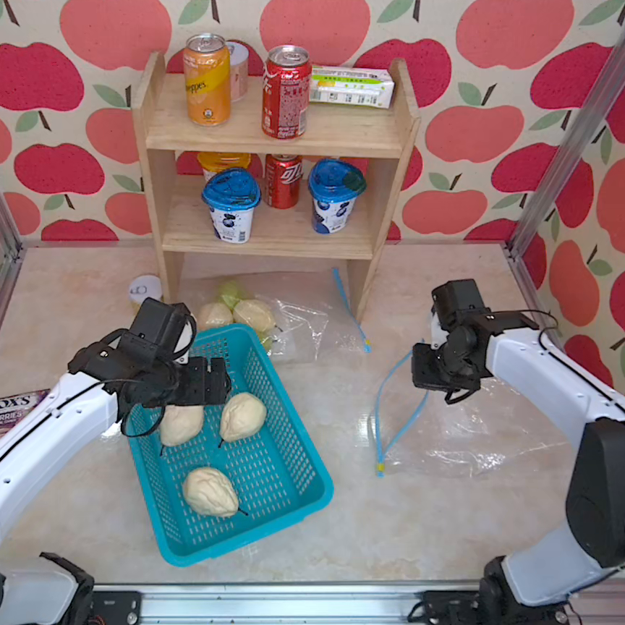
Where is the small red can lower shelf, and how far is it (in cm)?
(281, 174), 92.1 cm
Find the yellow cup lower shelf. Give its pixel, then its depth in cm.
(210, 163), 93.2 cm
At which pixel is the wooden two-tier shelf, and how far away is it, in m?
(285, 235), 0.955 m
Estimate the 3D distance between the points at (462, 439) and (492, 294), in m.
0.376
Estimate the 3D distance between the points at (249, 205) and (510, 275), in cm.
68.1
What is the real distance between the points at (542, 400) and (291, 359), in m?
0.503
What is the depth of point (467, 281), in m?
0.754
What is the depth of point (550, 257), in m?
1.158
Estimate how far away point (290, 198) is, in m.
0.979
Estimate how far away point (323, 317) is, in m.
1.006
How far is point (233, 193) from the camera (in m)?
0.888
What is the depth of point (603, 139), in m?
0.991
